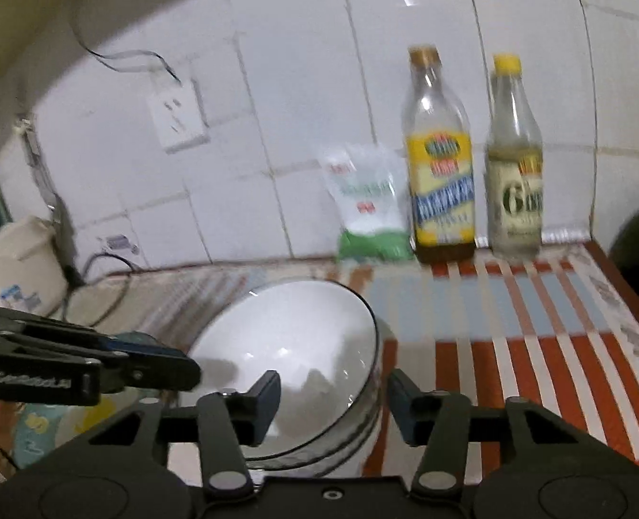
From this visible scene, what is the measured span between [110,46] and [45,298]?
0.49 metres

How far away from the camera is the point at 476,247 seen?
1.442 ft

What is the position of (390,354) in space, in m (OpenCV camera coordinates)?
(0.063, 0.083, 0.302)

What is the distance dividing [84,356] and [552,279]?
42.6 centimetres

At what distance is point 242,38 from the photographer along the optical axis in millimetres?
402

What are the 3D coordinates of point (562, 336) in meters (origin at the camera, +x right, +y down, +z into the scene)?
(0.221, 0.064, 0.263)

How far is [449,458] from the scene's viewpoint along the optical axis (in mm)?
58

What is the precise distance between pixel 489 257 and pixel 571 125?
0.21 metres

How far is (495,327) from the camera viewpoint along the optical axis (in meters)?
0.30

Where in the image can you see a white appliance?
[8,264]

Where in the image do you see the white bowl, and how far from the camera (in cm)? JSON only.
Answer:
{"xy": [289, 340], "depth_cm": 22.0}

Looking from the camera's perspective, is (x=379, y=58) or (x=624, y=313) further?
(x=379, y=58)

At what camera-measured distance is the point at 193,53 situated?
423mm

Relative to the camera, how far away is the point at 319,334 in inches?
8.38

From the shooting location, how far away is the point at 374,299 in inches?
15.08

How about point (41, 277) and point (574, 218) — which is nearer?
point (574, 218)

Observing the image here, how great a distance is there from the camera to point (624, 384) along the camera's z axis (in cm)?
19.3

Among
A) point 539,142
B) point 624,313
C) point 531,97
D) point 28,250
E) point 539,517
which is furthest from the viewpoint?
point 28,250

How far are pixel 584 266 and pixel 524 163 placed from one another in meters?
0.15
